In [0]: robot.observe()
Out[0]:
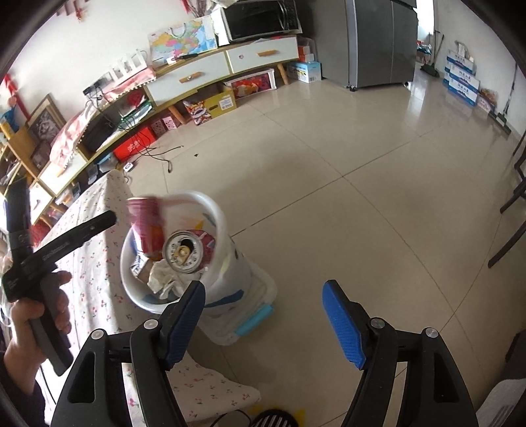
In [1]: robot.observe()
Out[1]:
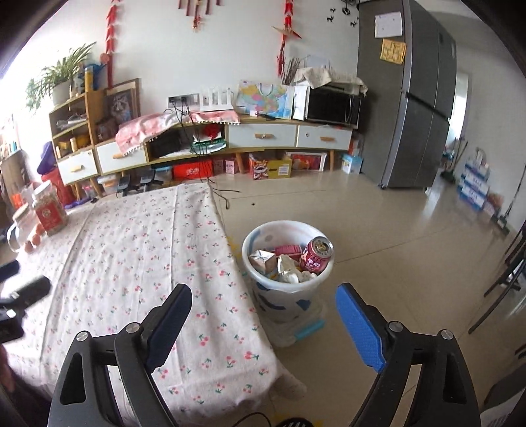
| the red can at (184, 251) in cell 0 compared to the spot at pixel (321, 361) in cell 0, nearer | The red can at (184, 251) in cell 0. |
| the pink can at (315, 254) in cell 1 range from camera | 14 in. |
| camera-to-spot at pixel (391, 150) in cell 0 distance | 27 in. |
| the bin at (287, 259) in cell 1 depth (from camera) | 16 in. |
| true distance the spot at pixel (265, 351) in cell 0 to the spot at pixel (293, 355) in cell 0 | 3 in. |
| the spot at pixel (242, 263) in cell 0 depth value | 14 in. |
